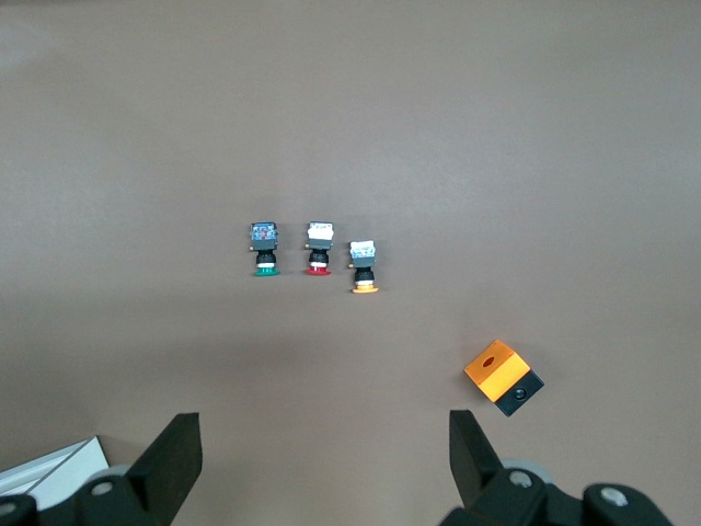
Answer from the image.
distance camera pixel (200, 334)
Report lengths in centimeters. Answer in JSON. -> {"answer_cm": 65.6}
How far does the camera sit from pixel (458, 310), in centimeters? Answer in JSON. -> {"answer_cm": 66.3}
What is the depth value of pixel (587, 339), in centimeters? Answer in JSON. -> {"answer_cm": 67.1}
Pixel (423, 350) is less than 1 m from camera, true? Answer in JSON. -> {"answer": true}
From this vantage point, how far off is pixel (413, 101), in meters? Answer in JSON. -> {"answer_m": 0.633}
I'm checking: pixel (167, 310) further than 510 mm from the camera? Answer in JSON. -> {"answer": true}
